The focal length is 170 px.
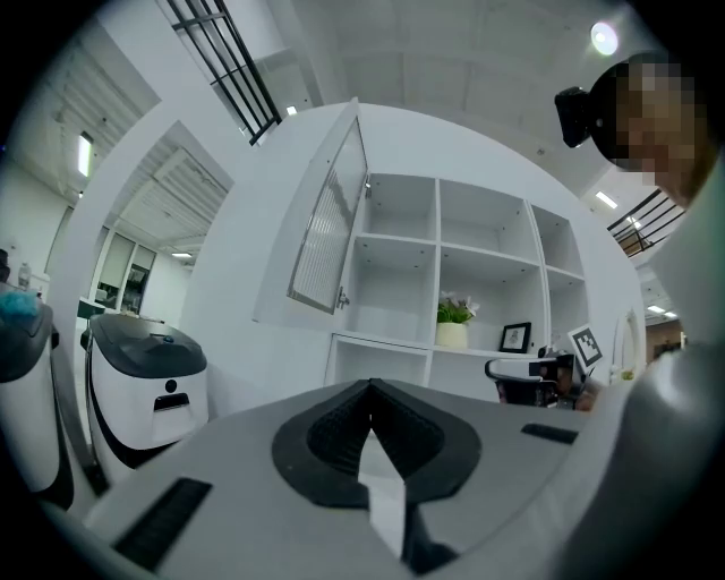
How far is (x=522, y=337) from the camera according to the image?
1.546 feet

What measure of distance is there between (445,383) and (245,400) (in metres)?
0.971

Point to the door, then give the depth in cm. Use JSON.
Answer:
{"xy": [331, 225], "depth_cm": 36.7}

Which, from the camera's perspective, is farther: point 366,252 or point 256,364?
point 256,364

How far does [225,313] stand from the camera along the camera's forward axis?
2.748 ft

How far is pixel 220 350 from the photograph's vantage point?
0.782m

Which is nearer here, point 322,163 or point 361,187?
point 322,163

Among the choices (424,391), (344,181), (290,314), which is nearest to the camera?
(424,391)

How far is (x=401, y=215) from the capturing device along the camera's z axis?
31.88 inches

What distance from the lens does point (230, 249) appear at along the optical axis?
3.141ft

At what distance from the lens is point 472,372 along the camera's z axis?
0.600 meters

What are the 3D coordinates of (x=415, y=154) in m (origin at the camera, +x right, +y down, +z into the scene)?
(0.343, -0.949, 0.968)

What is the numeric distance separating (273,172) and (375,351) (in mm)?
1487

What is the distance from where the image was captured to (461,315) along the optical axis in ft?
1.725

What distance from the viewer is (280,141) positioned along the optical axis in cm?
126.0

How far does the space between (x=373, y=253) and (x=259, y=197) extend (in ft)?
3.435

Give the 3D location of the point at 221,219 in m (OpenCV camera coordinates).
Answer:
(-1.152, -0.584, 1.070)

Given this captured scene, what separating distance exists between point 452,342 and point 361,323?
360 mm
